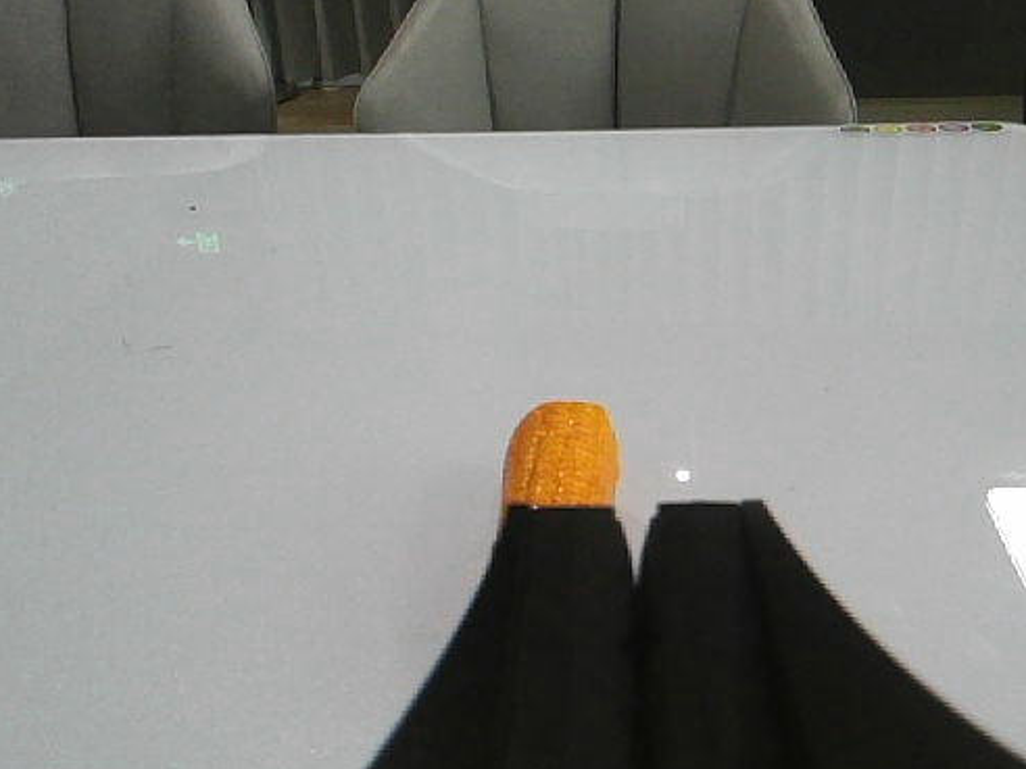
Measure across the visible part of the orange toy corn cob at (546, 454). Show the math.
True size ≈ 4.3 cm
Endpoints: (507, 454), (620, 454)
Apparent size = 620 - 507 = 113 px
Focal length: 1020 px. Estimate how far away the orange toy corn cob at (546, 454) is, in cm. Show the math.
Depth = focal length · true size / apparent size = 1020 · 4.3 / 113 = 38.8 cm
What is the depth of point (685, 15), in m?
1.004
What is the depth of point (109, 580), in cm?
38.3
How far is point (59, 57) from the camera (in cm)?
114.4
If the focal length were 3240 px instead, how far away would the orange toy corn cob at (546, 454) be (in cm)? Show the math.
Depth = focal length · true size / apparent size = 3240 · 4.3 / 113 = 123.3 cm
